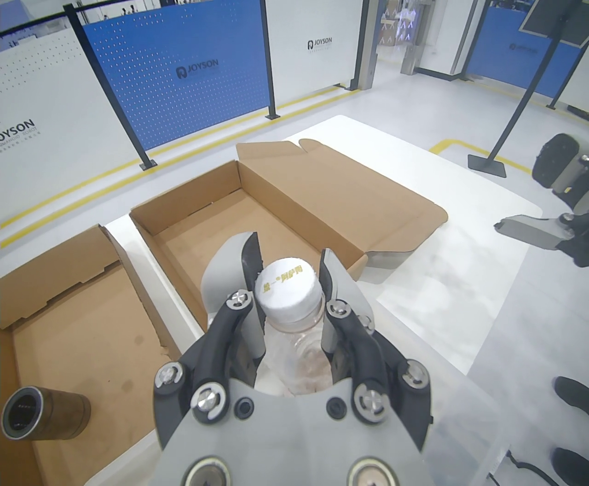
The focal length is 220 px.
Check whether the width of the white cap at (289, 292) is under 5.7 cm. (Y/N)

Y.

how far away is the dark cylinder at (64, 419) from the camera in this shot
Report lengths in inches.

8.2 in.

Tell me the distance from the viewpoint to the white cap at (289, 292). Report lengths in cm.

11.2 cm.

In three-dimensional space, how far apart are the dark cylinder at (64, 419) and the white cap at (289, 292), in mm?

304 mm.

